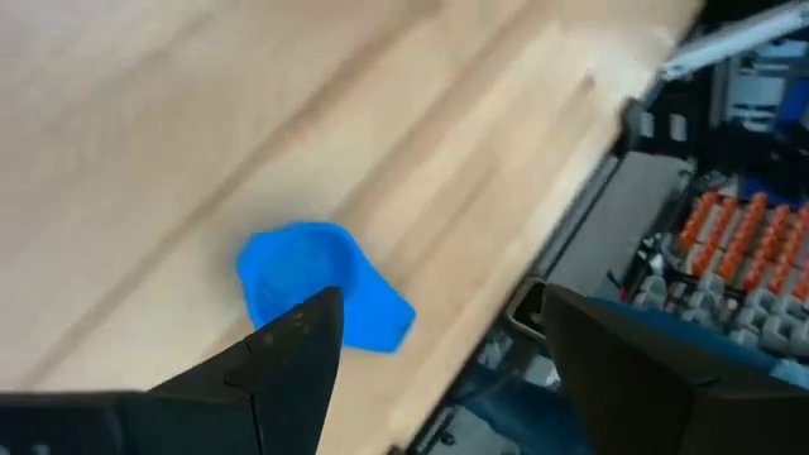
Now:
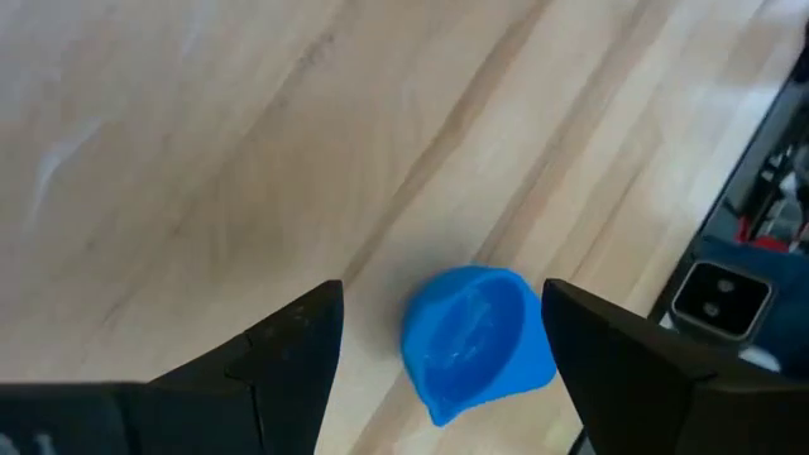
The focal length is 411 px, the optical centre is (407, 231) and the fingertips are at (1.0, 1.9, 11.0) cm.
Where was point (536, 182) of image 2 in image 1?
[386, 172]
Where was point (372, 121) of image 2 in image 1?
[240, 89]
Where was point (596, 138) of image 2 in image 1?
[442, 149]
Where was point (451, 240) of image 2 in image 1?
[303, 203]
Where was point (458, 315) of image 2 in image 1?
[289, 251]
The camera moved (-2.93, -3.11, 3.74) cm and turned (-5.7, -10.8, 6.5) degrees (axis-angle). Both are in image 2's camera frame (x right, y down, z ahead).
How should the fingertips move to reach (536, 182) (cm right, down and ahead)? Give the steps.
In image 1: (386, 172)
Lens distortion: small
With the camera's turn undone = (386, 172) rotated by (5.7, 10.8, -6.5) degrees = (455, 127)
Shift in x = 455 - 536 = -81 px
Pixels from centre = 455 - 407 = 48 px
Depth = (focal length * move right - pixels from centre * move ahead) / shift = (411 * (-2.93) - 48 * 3.74) / (-81) = (-1204.23 - 179.52) / (-81) = -1383.75 / (-81) = 17.1 cm
Right of the camera = (x - centre x) * depth / focal length = (536 - 407) * 17.1 / 411 = 5.4 cm
Down from the camera = (y - centre y) * depth / focal length = (182 - 231) * 17.1 / 411 = -2.0 cm
From the fingertips = (right, down, depth) - fingertips = (5.4, -2.0, 17.1) - (1.0, 1.9, 11.0) = (4.4, -3.9, 6.1) cm
Between the fingers? no
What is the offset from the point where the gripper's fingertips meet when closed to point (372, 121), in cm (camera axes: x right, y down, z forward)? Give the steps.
In image 1: (240, 89)
Lens distortion: small
With the camera's turn undone = (240, 89) rotated by (5.7, 10.8, -6.5) degrees = (304, 67)
Shift in x = 304 - 372 = -68 px
Pixels from centre = 304 - 407 = -103 px
Depth = (focal length * move right - pixels from centre * move ahead) / shift = (411 * (-2.93) - (-103) * 3.74) / (-68) = (-1204.23 - (-385.22)) / (-68) = -819.01 / (-68) = 12.0 cm
Right of the camera = (x - centre x) * depth / focal length = (372 - 407) * 12.0 / 411 = -1.0 cm
Down from the camera = (y - centre y) * depth / focal length = (121 - 231) * 12.0 / 411 = -3.2 cm
From the fingertips = (right, down, depth) - fingertips = (-1.0, -3.2, 12.0) - (1.0, 1.9, 11.0) = (-2.0, -5.1, 1.0) cm
Between the fingers? no
